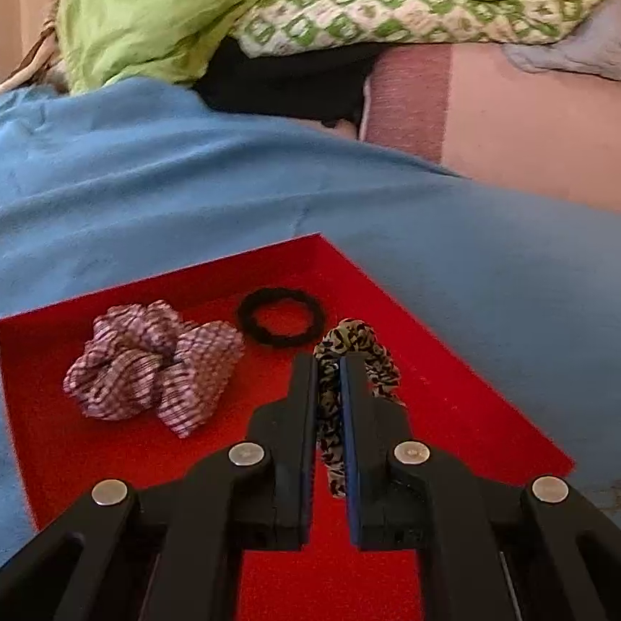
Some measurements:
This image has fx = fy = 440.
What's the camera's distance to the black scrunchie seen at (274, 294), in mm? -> About 306 millimetres from the camera.
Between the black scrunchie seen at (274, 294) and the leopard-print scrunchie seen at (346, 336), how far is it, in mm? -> I'd say 176 millimetres.
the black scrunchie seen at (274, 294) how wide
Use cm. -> Maybe 5.9 centimetres.
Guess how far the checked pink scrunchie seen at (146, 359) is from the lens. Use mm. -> 211 millimetres.
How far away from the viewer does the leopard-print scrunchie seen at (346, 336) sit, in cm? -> Close to 13.5 centimetres.
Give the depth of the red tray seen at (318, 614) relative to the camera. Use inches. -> Close to 5.8 inches.
